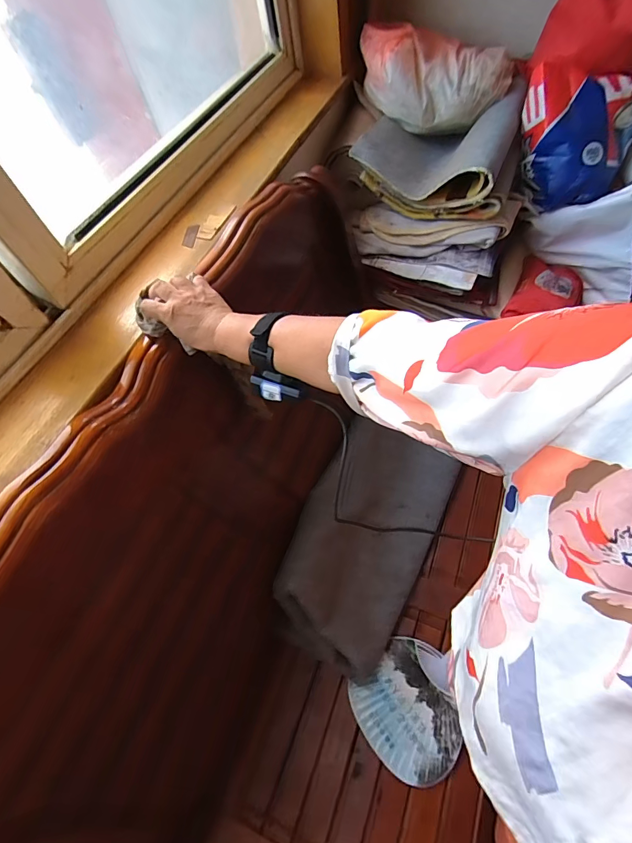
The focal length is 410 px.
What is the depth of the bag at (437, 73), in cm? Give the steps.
Edges: (359, 42), (512, 83)
Real size ≈ 35.0 cm
Size in pixels = √((512 − 359)² + (83 − 42)²) = 158 px
Depth = focal length × real size / size in pixels = 410 × 35.0 / 158 = 90.8 cm
